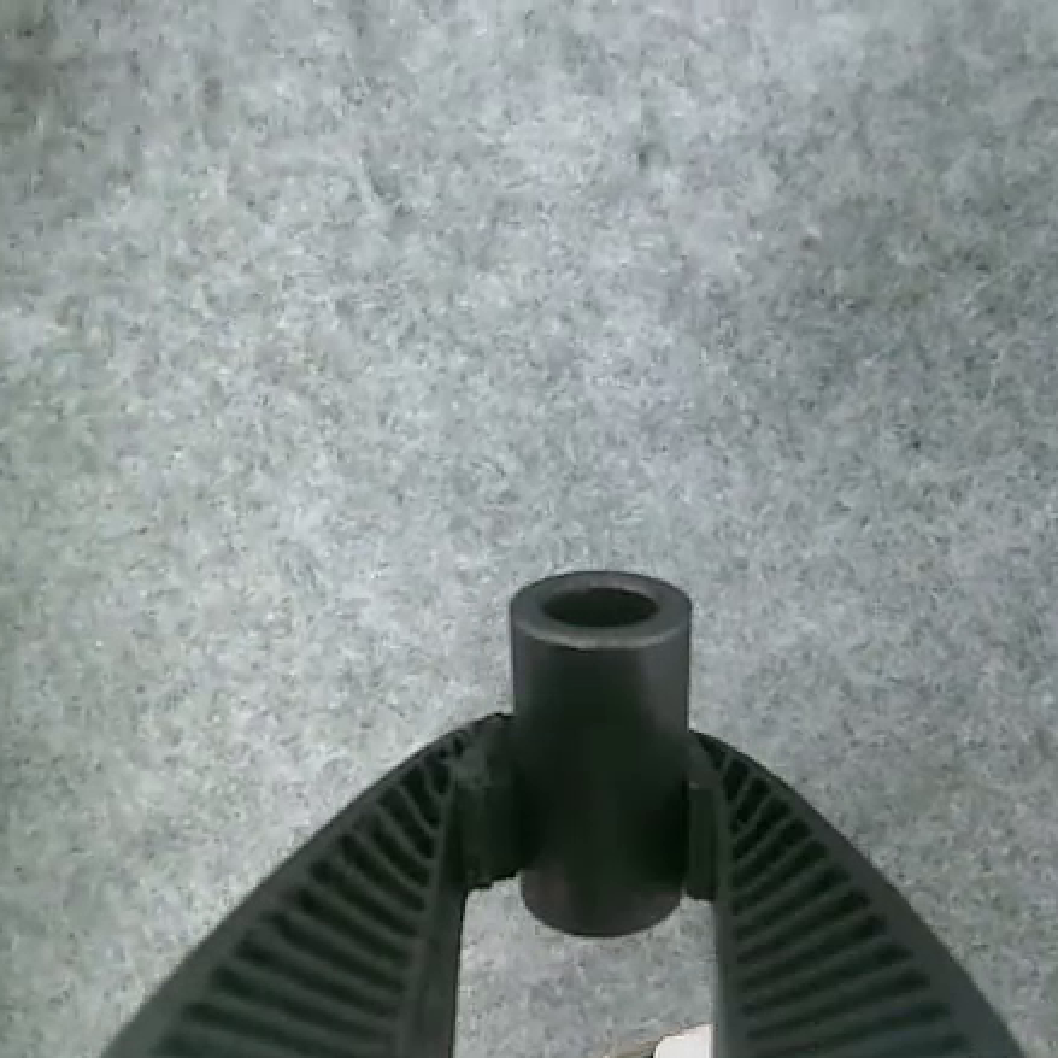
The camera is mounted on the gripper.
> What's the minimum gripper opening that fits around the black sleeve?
2.0 centimetres.
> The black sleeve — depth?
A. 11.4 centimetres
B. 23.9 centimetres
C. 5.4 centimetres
A
